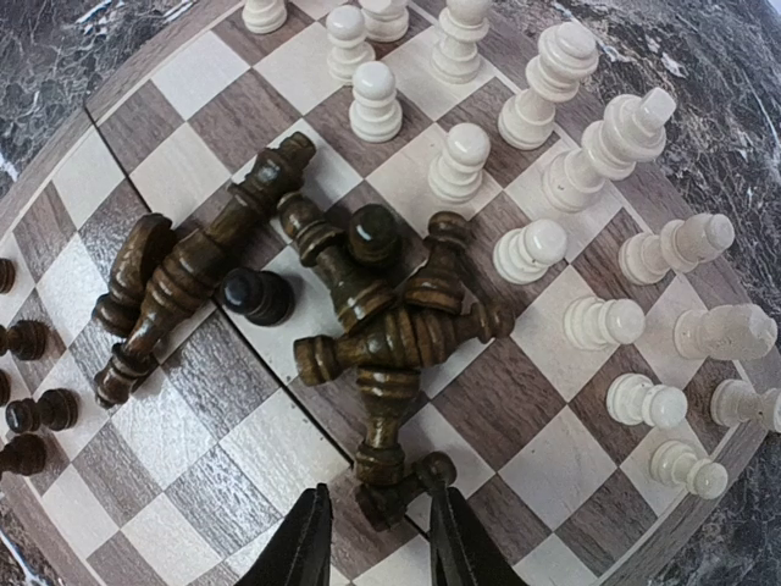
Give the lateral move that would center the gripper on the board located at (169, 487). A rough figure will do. left 3 inches
